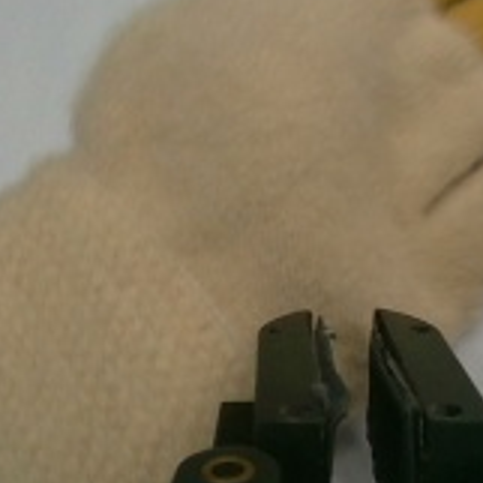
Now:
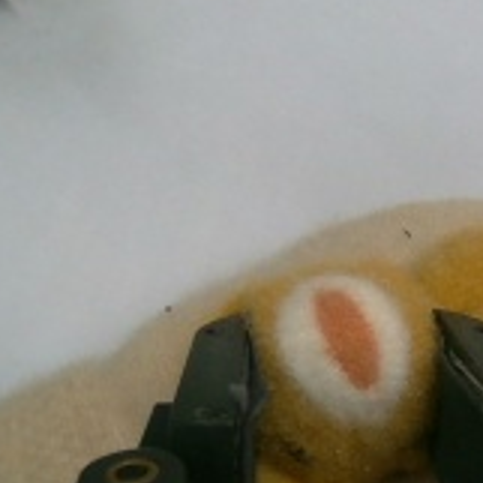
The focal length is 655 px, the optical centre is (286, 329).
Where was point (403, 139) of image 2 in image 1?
out of view
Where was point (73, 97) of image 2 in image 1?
out of view
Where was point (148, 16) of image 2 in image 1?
out of view
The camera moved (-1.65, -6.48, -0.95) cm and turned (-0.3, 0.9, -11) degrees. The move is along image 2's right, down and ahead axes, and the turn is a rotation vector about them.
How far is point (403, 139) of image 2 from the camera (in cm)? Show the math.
Same point in image 1: out of view, so can't triangulate
Estimated depth ≈ 20.7 cm
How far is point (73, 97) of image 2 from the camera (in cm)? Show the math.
Same point in image 1: out of view, so can't triangulate
Estimated depth ≈ 21.7 cm
